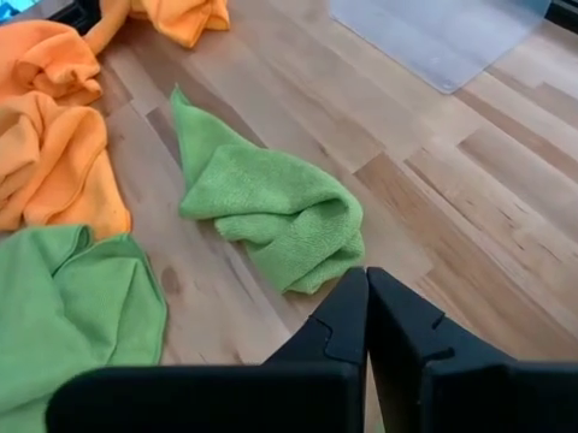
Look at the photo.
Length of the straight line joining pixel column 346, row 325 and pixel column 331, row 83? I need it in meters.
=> Looks like 0.405 meters.
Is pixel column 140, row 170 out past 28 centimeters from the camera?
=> yes
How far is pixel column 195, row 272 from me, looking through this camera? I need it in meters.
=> It's about 0.378 meters away.
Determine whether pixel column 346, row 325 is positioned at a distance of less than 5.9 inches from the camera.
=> yes
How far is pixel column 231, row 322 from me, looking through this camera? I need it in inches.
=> Maybe 13.5 inches.
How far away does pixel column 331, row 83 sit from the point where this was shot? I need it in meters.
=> It's 0.436 meters away.
